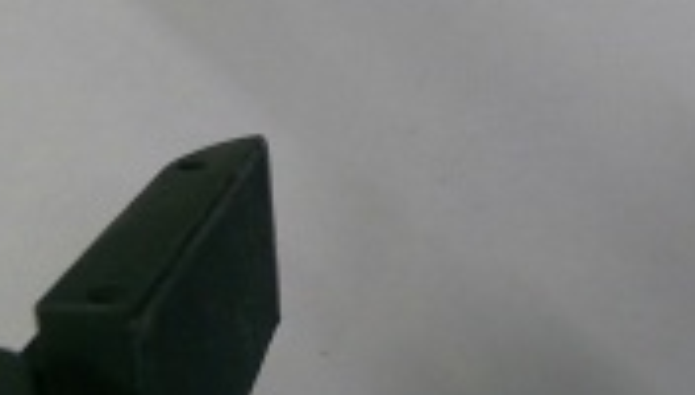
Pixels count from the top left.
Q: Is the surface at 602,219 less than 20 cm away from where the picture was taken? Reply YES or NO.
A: YES
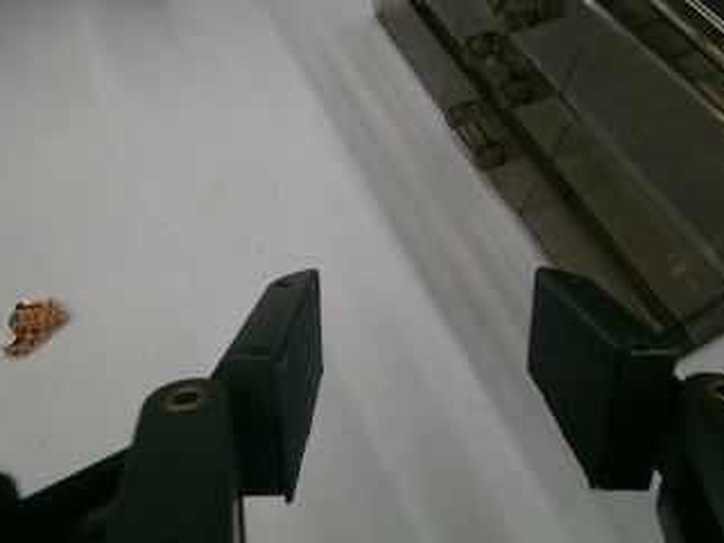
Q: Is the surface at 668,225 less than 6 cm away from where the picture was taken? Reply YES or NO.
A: NO
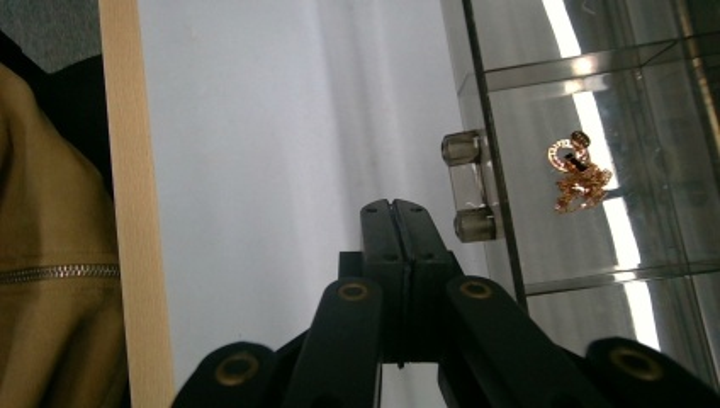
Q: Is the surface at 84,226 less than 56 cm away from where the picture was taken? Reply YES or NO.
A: YES
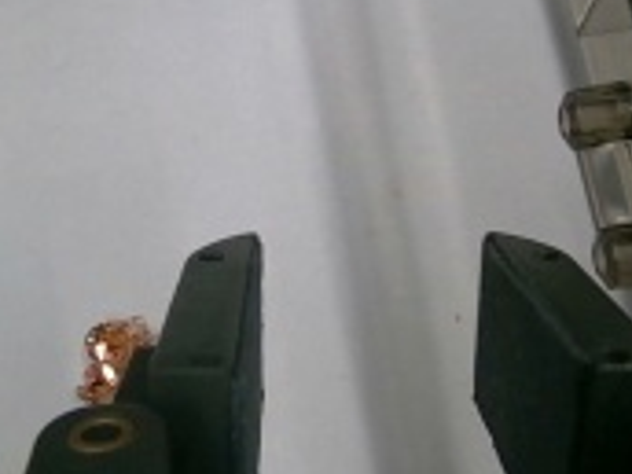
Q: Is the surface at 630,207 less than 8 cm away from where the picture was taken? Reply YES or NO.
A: NO
